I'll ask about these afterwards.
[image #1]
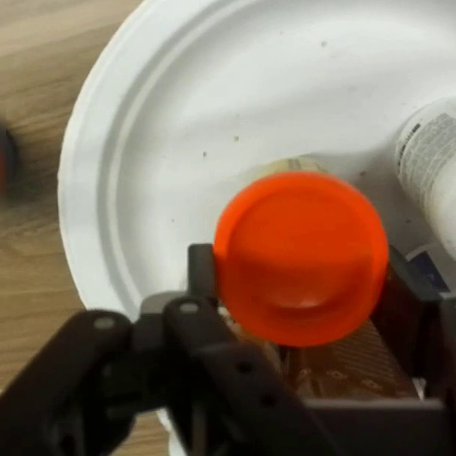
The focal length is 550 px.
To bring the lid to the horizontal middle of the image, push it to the left.
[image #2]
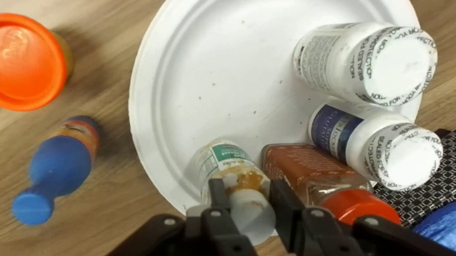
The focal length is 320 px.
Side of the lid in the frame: left.
